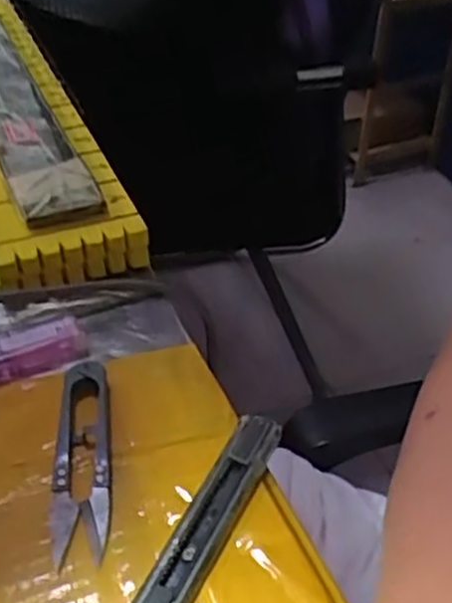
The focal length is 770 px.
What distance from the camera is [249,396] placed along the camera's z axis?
5.883ft

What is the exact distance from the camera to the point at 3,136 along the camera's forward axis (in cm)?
47.4

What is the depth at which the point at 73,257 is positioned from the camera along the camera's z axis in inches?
16.17

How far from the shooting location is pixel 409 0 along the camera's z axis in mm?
1349

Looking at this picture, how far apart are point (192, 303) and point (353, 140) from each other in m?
0.489

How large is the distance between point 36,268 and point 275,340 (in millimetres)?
1410

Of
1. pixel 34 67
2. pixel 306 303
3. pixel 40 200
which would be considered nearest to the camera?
pixel 40 200

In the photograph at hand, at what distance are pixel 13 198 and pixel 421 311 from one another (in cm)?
116.0

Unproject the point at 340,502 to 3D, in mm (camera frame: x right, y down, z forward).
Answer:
(66, 115, 431)

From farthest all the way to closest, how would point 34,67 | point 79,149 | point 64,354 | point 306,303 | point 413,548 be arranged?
point 306,303
point 34,67
point 79,149
point 64,354
point 413,548

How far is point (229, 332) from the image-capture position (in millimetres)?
1733

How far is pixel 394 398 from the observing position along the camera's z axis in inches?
19.93

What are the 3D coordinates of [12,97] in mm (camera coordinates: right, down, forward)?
(-135, -128, 507)

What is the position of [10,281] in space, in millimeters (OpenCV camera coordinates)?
(-111, -10, 403)

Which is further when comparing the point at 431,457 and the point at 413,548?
the point at 431,457

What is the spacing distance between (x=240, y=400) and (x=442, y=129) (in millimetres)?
776

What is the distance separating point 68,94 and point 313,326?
0.907 m

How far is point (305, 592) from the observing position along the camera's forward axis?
27.6cm

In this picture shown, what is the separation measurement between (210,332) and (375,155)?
527 mm

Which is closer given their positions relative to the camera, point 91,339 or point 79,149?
point 91,339

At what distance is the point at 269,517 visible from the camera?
0.990 ft

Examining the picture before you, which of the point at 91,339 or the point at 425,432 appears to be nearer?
the point at 425,432

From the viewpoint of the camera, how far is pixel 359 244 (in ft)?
5.078
